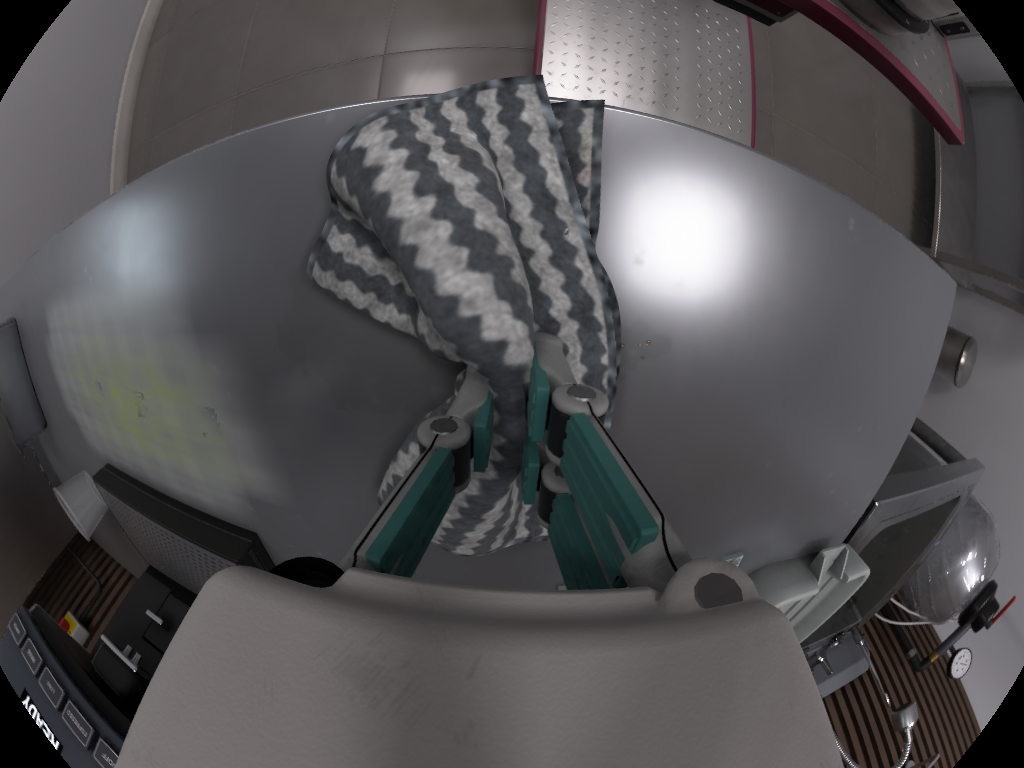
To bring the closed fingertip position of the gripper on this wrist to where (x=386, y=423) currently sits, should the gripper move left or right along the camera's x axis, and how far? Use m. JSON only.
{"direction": "left", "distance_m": 0.063}

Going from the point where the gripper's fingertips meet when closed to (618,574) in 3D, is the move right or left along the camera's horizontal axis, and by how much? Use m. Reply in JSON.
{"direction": "right", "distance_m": 0.020}

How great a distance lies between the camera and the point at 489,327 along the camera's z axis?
3.86 inches

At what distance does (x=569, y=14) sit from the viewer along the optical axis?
1.482 feet

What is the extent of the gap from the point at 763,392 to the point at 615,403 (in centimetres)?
8.7

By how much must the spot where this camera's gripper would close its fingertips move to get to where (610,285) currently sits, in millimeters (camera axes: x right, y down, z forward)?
(39, -46, 1)

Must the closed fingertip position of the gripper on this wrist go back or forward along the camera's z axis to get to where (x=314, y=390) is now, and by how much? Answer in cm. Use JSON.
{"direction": "forward", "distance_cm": 3.4}

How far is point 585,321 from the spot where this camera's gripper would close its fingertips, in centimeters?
4.2

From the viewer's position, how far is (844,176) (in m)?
0.70

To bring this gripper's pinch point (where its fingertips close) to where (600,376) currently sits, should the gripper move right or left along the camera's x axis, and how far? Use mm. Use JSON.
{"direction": "right", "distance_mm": 37}

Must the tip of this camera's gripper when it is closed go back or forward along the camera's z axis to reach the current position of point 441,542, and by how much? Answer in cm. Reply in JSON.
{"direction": "forward", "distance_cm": 2.8}

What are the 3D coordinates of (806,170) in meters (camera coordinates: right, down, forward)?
(0.982, -0.712, 0.725)

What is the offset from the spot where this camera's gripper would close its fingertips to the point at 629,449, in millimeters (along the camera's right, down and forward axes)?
(61, 27, 42)

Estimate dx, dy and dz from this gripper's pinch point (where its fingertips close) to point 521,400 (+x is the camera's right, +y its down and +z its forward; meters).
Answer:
(0.003, -0.002, -0.019)

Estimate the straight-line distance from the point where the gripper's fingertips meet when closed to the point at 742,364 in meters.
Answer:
0.12

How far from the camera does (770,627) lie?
0.091 ft

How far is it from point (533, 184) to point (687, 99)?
2.578 ft

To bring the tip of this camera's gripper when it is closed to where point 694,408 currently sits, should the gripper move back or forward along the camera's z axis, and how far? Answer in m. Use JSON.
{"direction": "forward", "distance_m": 0.031}

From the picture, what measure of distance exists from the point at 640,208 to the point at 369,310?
11.9 centimetres

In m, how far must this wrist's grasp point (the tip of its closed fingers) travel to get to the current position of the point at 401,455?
0.06
